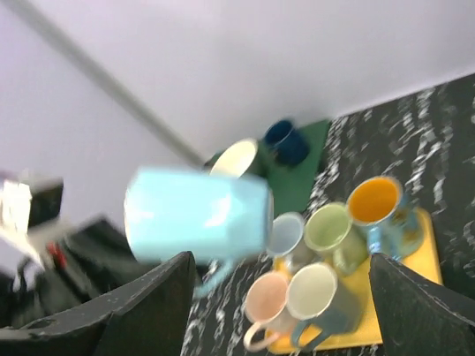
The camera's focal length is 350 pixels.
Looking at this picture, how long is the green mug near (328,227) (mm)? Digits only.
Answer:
115
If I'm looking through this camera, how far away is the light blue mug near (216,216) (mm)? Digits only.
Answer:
270
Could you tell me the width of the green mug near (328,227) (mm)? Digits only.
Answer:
73
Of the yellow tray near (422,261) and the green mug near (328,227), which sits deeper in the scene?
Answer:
green mug
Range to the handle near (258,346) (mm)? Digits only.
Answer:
601
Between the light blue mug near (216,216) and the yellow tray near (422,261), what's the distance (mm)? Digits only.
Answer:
382
